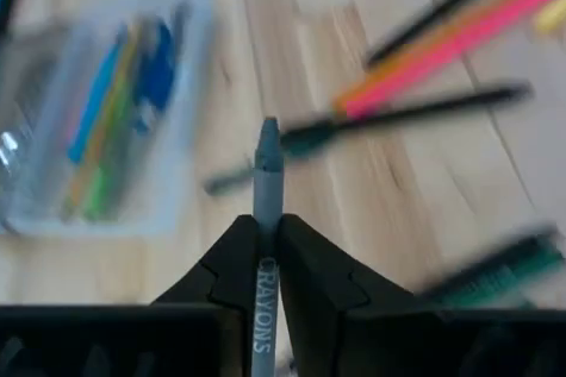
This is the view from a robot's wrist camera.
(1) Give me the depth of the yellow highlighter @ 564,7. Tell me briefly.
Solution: Somewhere near 19.9 cm.
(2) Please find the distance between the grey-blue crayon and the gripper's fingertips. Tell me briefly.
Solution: Approximately 2.3 cm.
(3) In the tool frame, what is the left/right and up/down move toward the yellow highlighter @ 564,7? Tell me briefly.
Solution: Move 16.1 cm right and 6.6 cm up.
